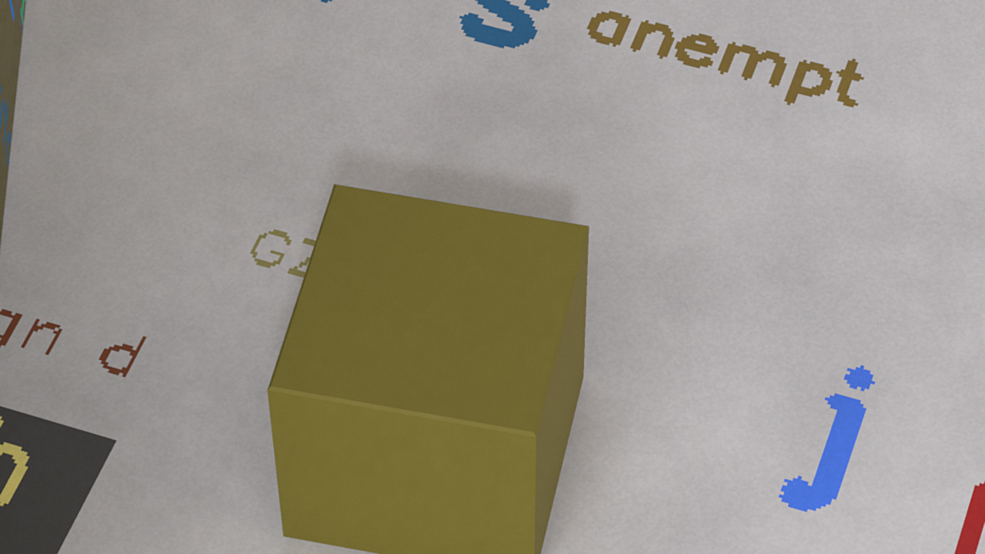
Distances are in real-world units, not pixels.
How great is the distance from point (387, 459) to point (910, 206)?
0.126m

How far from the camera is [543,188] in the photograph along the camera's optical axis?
21.55 inches

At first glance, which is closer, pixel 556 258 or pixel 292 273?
pixel 556 258

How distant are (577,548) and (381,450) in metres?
0.046

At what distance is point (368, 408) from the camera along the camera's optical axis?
0.463m

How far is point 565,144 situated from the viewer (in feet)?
1.818

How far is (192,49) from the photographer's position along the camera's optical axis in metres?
0.569

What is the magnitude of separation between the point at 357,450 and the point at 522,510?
29 mm

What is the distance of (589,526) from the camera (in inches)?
19.71

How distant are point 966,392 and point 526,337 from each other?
0.092 meters

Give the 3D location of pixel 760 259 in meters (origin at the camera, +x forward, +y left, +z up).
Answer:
(0.537, -0.049, 0.003)

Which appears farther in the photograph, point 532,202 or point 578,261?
point 532,202

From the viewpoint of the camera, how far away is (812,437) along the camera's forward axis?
1.680ft

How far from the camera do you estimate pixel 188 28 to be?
573 mm

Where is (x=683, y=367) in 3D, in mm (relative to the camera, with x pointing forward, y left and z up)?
(522, -34, -16)

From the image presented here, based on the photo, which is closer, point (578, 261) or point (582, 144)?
point (578, 261)

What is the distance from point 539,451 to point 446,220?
0.045m

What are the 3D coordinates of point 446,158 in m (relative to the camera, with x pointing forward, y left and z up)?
(0.552, 0.009, 0.023)

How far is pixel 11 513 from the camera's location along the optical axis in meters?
0.503

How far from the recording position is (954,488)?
19.90 inches
